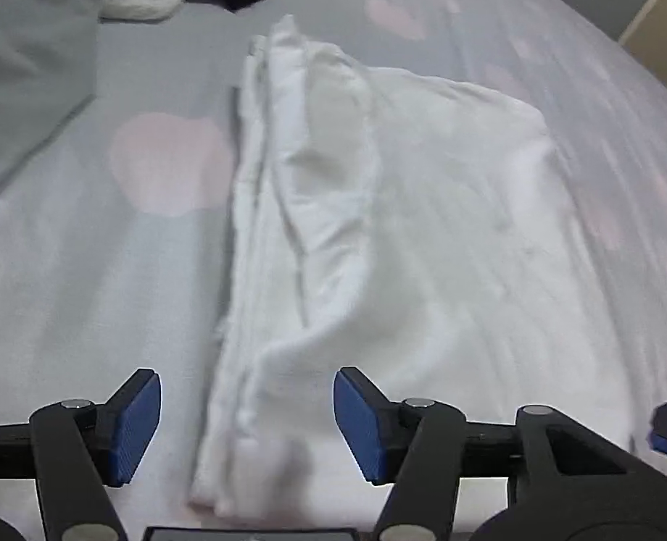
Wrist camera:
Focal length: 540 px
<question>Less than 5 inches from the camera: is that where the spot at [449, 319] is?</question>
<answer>nope</answer>
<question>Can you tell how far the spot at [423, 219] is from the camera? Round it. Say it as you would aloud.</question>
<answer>twelve inches</answer>
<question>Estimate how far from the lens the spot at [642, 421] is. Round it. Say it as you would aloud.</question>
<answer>thirteen inches</answer>
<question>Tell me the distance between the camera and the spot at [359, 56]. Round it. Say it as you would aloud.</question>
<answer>sixteen inches</answer>
